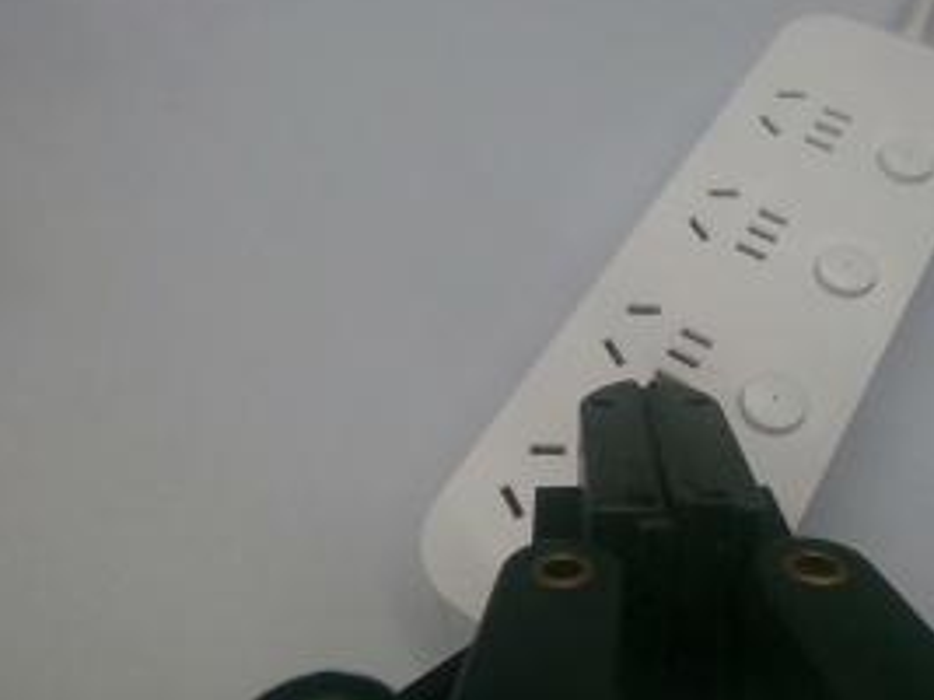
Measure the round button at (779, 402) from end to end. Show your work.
Actual size ~ 1.4 cm
Edge pixels: (739, 402), (806, 402)
Apparent size = 806 - 739 = 67 px
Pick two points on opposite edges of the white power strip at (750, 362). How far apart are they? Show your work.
Actual size ~ 6.6 cm
Edge pixels: (613, 262), (842, 429)
Apparent size = sqrt((842 - 613)**2 + (429 - 262)**2) = 283 px
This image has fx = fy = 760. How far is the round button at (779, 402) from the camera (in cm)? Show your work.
Depth = focal length * actual size / apparent size = 760 * 1.4 / 67 = 15.9 cm
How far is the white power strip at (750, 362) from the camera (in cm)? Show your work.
Depth = focal length * actual size / apparent size = 760 * 6.6 / 283 = 17.7 cm
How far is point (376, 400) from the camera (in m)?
0.203
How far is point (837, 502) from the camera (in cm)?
18.9
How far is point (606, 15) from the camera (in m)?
0.275
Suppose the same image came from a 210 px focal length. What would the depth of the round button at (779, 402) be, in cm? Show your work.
Depth = focal length * actual size / apparent size = 210 * 1.4 / 67 = 4.4 cm
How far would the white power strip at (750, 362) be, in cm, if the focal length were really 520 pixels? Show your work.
Depth = focal length * actual size / apparent size = 520 * 6.6 / 283 = 12.1 cm
